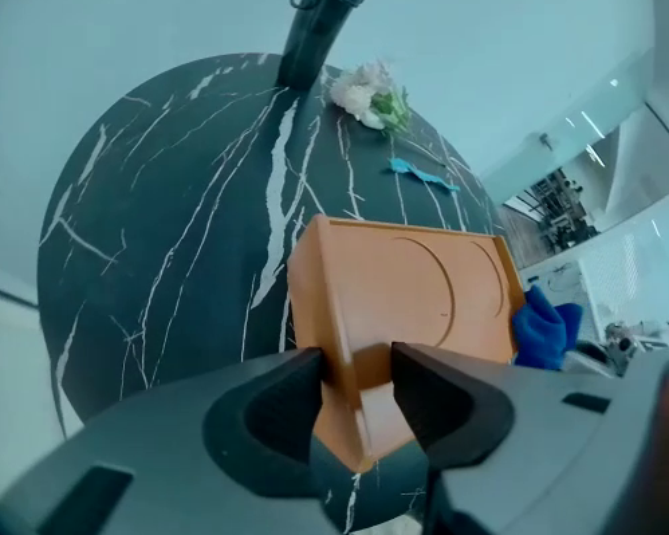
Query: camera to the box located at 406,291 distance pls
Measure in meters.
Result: 0.130m.
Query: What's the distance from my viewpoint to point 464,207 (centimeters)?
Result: 35.4cm.
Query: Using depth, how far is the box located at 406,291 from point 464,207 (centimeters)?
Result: 34.2cm.
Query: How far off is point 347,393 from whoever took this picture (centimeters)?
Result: 9.1cm.
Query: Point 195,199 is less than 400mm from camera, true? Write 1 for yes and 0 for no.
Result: 1
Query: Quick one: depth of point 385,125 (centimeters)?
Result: 30.5cm.
